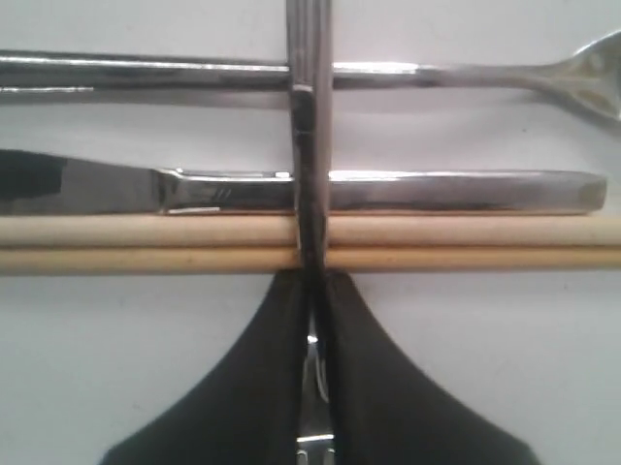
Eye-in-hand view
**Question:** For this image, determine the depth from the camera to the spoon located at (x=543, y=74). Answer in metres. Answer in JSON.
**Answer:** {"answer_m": 0.14}

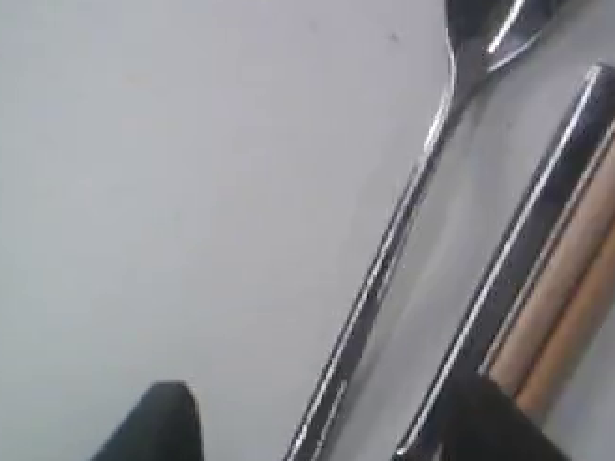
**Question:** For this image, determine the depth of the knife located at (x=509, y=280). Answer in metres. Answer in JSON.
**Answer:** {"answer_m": 0.23}

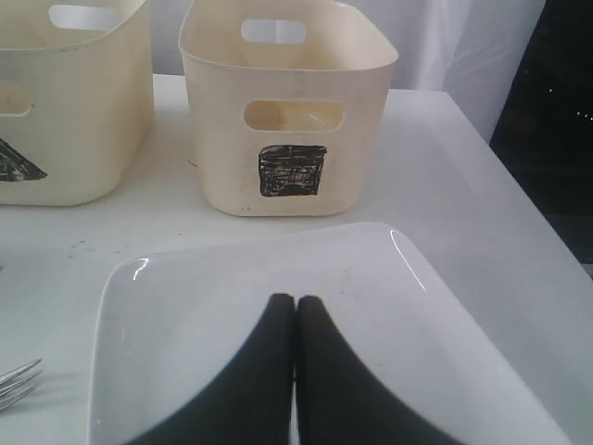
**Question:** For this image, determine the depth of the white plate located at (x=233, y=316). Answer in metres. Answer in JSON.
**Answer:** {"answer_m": 0.34}

